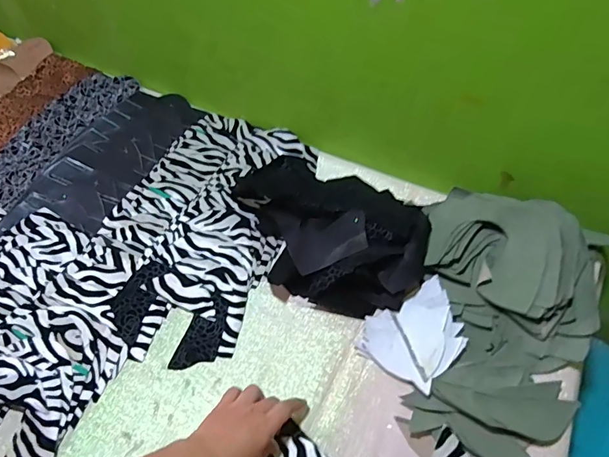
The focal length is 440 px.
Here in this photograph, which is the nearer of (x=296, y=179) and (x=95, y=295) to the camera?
(x=95, y=295)

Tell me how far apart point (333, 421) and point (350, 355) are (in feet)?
0.27

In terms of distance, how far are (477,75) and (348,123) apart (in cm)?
18.3

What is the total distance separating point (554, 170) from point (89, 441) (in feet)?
2.18

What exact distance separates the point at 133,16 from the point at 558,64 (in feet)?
2.05

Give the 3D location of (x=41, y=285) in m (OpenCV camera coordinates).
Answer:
(-0.358, 0.078, 0.547)

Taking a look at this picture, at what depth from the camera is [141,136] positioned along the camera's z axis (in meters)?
0.71

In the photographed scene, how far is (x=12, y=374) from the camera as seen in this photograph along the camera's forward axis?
474 millimetres

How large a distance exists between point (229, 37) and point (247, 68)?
0.06m

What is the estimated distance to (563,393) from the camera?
0.56m

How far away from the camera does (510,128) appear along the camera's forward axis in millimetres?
640

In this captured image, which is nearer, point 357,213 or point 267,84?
point 357,213

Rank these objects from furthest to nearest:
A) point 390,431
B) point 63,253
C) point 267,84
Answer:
point 267,84, point 63,253, point 390,431

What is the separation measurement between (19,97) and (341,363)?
744 millimetres

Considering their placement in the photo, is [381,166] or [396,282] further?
[381,166]

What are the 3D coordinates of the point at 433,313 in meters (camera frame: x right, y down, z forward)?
(0.154, 0.106, 0.585)

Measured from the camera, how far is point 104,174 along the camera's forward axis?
2.175ft

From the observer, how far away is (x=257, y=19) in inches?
26.62

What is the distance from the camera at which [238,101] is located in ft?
2.48

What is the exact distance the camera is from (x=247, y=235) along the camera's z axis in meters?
0.64

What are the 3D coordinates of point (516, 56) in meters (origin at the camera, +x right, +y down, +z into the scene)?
(0.250, -0.209, 0.605)

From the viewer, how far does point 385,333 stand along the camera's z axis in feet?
1.89

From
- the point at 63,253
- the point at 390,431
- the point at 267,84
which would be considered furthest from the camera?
the point at 267,84
